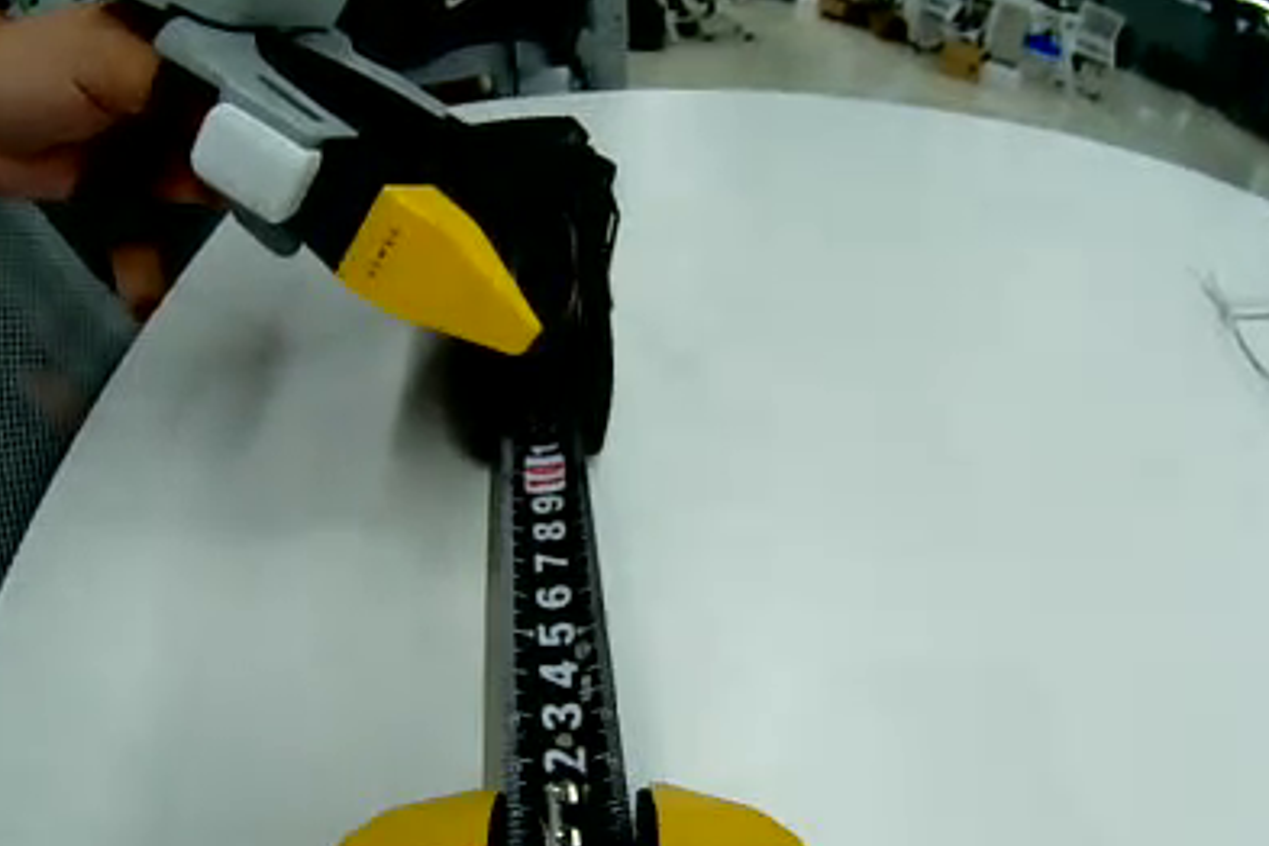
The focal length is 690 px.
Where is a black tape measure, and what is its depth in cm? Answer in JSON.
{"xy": [560, 750], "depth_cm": 11.5}
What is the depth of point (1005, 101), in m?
2.514
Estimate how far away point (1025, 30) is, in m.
2.504
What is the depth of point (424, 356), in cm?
23.7
